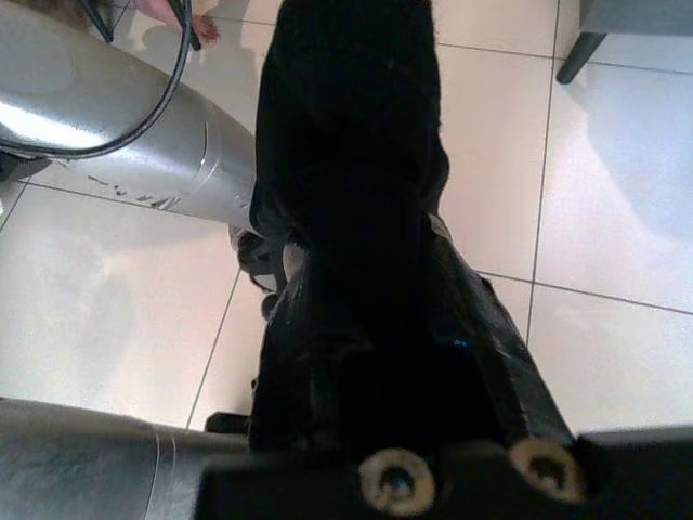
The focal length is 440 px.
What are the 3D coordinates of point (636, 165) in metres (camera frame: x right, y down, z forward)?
(0.556, -0.176, 0.823)

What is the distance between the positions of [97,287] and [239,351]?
1.044ft

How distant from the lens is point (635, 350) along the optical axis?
68.0cm

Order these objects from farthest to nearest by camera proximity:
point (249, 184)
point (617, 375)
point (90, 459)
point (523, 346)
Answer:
1. point (617, 375)
2. point (249, 184)
3. point (90, 459)
4. point (523, 346)

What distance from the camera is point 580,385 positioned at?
67.2 cm

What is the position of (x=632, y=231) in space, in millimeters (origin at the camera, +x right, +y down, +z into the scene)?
(511, -46, 767)

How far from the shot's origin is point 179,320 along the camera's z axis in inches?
31.07

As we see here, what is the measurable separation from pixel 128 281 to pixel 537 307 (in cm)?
74.5

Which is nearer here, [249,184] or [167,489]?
[167,489]

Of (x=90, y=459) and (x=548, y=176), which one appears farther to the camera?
(x=548, y=176)

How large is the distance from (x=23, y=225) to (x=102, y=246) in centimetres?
19.2

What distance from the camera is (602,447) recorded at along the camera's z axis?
2.26 inches

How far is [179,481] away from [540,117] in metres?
0.94

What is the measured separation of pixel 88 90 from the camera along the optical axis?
0.23 meters

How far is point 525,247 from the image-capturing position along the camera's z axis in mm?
787

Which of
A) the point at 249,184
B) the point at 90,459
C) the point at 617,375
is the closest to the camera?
the point at 90,459

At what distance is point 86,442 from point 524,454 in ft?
0.72

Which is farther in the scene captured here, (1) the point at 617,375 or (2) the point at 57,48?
(1) the point at 617,375

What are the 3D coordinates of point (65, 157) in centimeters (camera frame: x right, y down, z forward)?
(-15.6, -5.6, 24.2)

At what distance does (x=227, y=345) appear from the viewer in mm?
759

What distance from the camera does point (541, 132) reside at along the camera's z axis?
2.932 ft

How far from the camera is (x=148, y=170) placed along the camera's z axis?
26.9cm

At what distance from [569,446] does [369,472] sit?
0.03 meters
